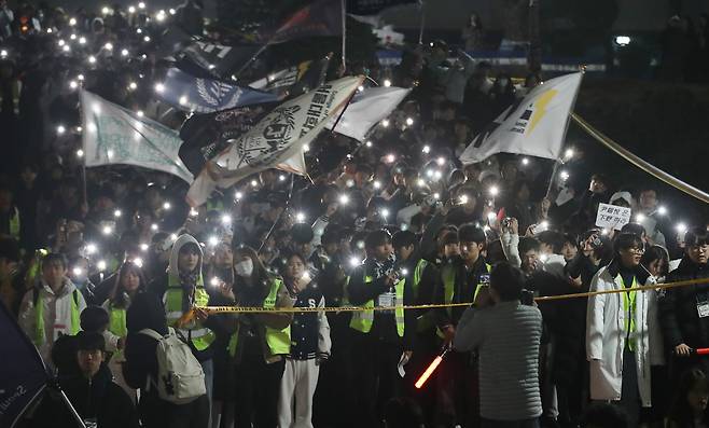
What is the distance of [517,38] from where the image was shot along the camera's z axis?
89.0ft

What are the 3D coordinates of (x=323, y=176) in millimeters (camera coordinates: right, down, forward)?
(-466, -573, 17188)

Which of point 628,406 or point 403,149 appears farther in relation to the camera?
point 403,149

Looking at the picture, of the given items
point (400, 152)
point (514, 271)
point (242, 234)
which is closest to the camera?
point (514, 271)

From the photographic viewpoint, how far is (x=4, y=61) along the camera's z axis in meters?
21.6

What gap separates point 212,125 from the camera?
1470cm

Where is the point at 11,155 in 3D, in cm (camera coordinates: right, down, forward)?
(-644, -109, 2125)

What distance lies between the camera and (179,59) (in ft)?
54.9

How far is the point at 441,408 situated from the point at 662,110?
12.1 metres

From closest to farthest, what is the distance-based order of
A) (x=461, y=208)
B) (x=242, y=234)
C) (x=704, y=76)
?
1. (x=461, y=208)
2. (x=242, y=234)
3. (x=704, y=76)

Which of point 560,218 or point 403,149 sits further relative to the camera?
point 403,149

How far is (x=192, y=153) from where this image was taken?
572 inches

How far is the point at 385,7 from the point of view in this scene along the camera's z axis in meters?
18.5

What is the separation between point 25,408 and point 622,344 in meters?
6.54

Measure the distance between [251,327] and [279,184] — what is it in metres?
6.33

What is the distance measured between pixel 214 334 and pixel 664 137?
12.2 meters

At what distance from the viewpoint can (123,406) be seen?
8766mm

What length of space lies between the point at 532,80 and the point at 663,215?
483 cm

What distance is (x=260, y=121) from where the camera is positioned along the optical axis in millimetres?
13430

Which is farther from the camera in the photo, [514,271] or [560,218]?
[560,218]

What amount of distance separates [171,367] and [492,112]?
11.1 metres

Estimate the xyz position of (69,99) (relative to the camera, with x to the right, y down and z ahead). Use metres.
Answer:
(-5.30, -2.12, 21.06)

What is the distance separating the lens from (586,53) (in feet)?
85.3
